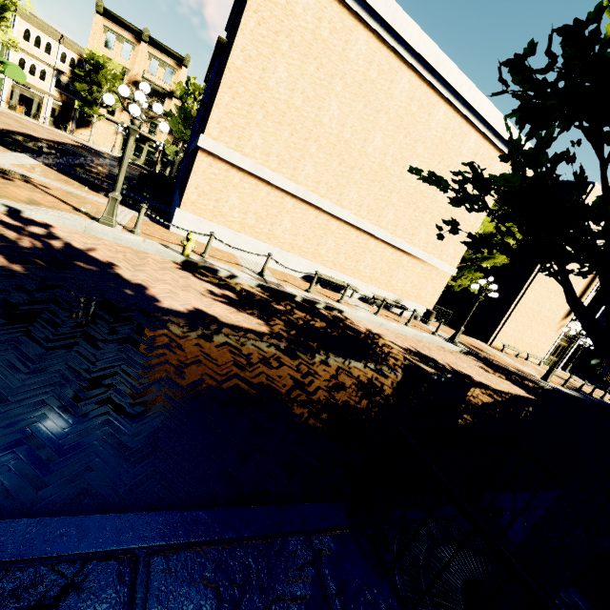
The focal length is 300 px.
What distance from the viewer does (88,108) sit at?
36.5 meters

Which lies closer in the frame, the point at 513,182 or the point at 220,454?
the point at 513,182

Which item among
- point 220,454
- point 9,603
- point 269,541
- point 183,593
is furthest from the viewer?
point 220,454

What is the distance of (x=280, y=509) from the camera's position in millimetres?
2623

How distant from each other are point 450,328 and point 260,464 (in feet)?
72.3

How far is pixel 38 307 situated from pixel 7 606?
3.53m

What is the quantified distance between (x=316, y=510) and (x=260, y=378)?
2.24 m

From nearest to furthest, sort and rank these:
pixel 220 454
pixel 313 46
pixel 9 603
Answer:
pixel 9 603 < pixel 220 454 < pixel 313 46

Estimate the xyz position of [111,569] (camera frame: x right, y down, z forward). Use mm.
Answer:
(-1138, 1560, 1799)

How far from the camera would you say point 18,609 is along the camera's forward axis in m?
1.51

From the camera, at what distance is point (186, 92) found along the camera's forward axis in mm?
27703

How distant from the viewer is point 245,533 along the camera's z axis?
2311 millimetres

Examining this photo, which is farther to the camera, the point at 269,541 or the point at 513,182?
the point at 269,541

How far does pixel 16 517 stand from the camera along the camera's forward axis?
195 cm

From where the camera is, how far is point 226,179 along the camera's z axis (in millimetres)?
11305

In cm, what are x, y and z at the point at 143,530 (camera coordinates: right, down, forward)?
(-108, 151, 204)

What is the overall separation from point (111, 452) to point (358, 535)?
2.29 m

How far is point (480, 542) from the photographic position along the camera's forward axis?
3.29 meters

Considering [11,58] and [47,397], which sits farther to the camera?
[11,58]

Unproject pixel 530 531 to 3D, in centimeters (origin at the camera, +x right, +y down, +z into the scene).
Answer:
(181, 181, 245)

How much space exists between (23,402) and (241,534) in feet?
7.28

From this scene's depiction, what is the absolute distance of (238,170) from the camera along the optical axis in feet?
37.2

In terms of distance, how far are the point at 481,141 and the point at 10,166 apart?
61.8ft
